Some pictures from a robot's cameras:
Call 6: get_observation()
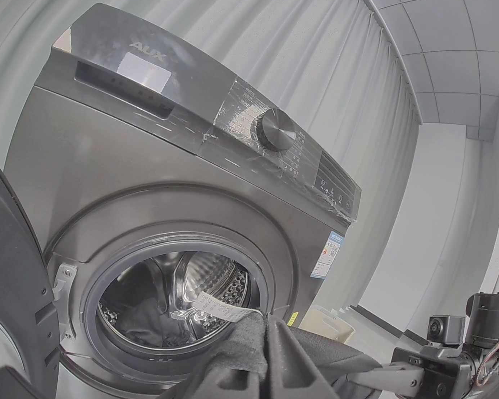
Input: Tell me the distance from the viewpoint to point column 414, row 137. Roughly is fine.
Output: 206cm.
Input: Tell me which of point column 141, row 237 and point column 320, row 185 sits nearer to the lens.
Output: Point column 141, row 237.
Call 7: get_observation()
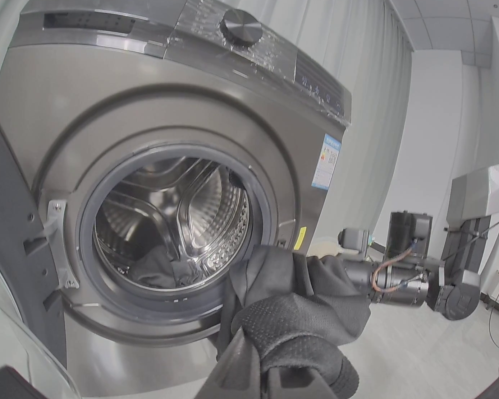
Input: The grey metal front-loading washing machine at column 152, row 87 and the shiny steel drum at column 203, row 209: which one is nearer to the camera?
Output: The grey metal front-loading washing machine.
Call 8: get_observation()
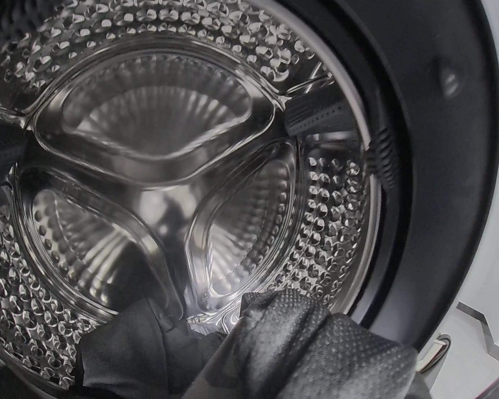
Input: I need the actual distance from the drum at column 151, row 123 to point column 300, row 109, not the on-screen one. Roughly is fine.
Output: 21cm.
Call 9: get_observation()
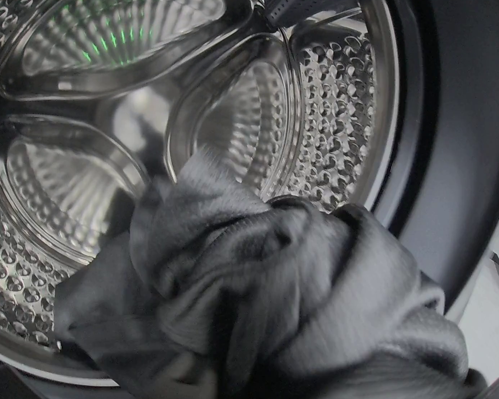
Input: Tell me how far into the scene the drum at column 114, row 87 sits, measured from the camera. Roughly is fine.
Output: 18cm.
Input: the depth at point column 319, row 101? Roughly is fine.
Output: 27cm.
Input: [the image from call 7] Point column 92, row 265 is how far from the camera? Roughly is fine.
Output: 21cm.
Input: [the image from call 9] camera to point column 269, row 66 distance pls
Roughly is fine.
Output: 28cm.
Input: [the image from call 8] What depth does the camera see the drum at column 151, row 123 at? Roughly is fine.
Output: 24cm.
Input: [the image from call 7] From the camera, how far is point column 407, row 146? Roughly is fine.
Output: 184cm.
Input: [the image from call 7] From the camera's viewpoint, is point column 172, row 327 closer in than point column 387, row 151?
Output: Yes.
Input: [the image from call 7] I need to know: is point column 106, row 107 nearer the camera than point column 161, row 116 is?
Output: Yes.
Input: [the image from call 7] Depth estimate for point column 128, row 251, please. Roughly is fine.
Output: 50cm.
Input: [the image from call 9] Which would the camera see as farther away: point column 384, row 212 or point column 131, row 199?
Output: Point column 131, row 199.
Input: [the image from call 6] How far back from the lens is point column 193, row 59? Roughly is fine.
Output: 19cm.
